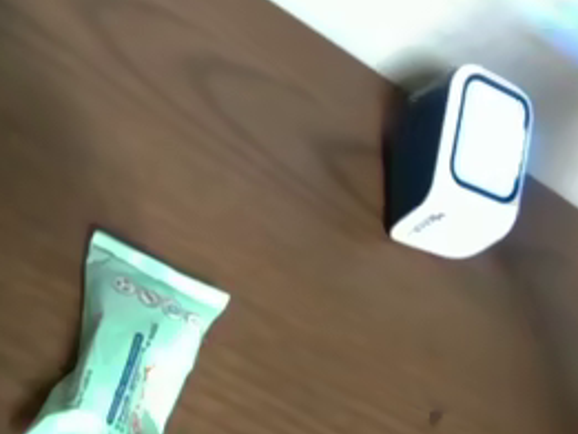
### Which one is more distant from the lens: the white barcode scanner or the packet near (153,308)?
The more distant is the white barcode scanner.

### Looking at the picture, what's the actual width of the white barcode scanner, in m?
Around 0.102 metres across.

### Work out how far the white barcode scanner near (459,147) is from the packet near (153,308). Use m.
Around 0.259 metres, point to point.

